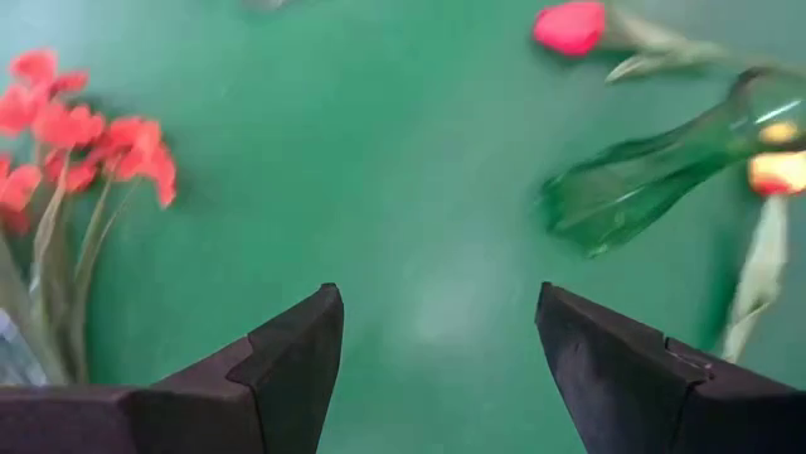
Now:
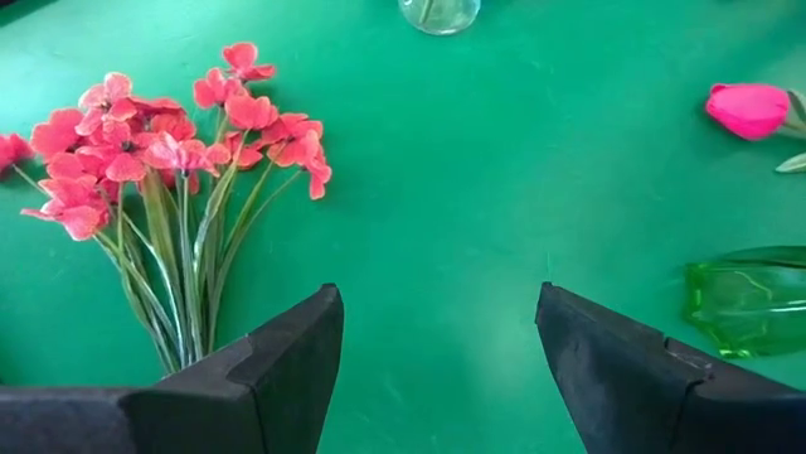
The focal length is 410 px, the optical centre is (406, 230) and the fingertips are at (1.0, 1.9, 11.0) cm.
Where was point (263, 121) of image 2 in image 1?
[88, 134]
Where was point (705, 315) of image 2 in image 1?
[567, 223]
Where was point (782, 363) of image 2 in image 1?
[633, 246]
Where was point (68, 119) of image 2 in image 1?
out of view
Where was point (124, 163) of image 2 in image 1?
out of view
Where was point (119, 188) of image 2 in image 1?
out of view
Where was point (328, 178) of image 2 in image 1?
[170, 180]
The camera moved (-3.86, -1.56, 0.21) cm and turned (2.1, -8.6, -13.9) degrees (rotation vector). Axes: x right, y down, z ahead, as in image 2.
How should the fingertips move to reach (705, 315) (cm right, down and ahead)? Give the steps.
Match in image 1: (567, 223)
Lens distortion: small
With the camera's turn undone = (567, 223) rotated by (-2.1, 8.6, 13.9) degrees = (638, 288)
Disparity in x = 638 − 705 = -67 px
Pixels from centre = 638 − 406 = 232 px
Depth = (focal length × move right − pixels from centre × move ahead) / disparity = (410 × (-3.86) − 232 × 0.21) / (-67) = (-1582.6 − 48.72) / (-67) = -1631.32 / (-67) = 24.3 cm
Right of the camera ≈ 18.0 cm
Down from the camera ≈ 5.1 cm
Offset = (right, down, depth) − fingertips = (18.0, 5.1, 24.3) − (1.0, 1.9, 11.0) = (17.0, 3.2, 13.3) cm
Between the fingers? no
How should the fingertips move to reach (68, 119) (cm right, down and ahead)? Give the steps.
Match in image 1: out of view, so can't triangulate
Depth by eye ≈ 24.0 cm
Right of the camera ≈ -20.1 cm
Down from the camera ≈ -6.6 cm
Offset = (right, down, depth) − fingertips = (-20.1, -6.6, 24.0) − (1.0, 1.9, 11.0) = (-21.1, -8.5, 13.0) cm
Between the fingers? no
